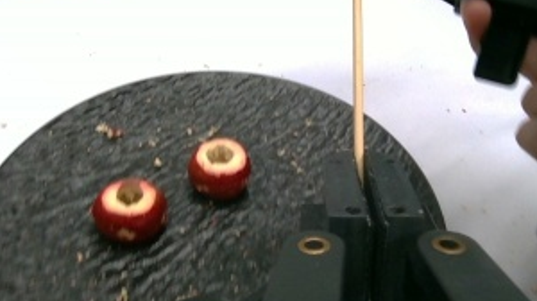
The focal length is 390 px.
The real width of the cored red fruit @ column 219, row 160 is roughly 2.9 cm.
From where the picture was taken, the black textured plate is about 14.5 cm away.
